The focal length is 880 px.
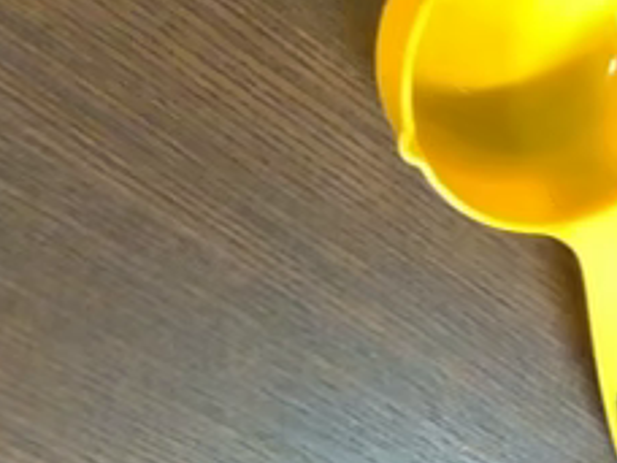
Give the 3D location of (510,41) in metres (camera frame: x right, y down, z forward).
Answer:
(0.043, -0.041, 0.190)

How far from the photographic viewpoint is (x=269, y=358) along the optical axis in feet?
0.669

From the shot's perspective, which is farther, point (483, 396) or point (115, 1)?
point (483, 396)

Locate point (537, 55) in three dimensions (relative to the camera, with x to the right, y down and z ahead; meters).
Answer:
(0.049, -0.039, 0.192)

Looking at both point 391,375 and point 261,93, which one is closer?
point 261,93

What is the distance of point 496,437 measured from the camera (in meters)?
0.220

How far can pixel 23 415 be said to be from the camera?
0.197m

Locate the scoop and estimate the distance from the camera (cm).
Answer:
(556, 52), 19.2 cm

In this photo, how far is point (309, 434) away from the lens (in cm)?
21.1

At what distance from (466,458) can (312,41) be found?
0.353 ft

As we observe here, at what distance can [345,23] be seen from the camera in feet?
0.609

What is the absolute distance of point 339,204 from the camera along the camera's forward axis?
19.7 centimetres

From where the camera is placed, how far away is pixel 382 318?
0.677 ft

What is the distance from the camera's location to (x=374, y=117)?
0.193 meters

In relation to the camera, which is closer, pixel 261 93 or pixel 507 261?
pixel 261 93

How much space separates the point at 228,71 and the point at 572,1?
0.074 metres

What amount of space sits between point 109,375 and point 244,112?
0.066 meters
